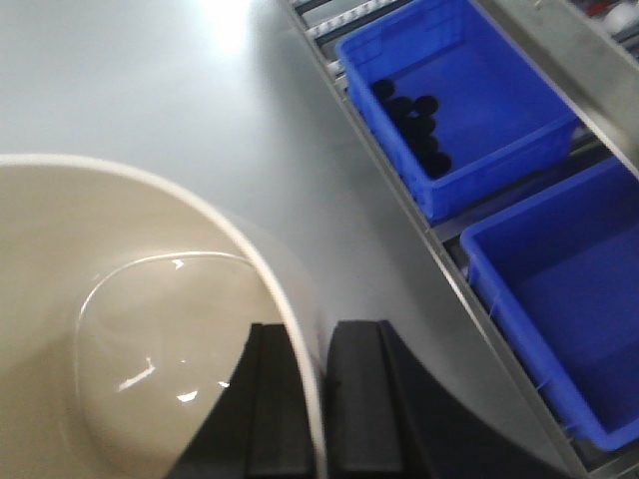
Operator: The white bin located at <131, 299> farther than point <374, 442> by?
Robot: 9.5 cm.
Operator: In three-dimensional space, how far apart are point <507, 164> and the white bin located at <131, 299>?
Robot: I'd say 82.8 cm.
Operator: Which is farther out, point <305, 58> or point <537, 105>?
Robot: My answer is point <305, 58>.
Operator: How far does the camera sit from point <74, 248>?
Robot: It's roughly 15.7 cm from the lens.
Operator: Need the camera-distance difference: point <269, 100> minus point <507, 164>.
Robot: Approximately 62.5 cm.
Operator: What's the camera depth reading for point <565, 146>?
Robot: It's roughly 90.0 cm from the lens.
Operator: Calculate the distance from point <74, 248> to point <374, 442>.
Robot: The distance is about 12.0 cm.
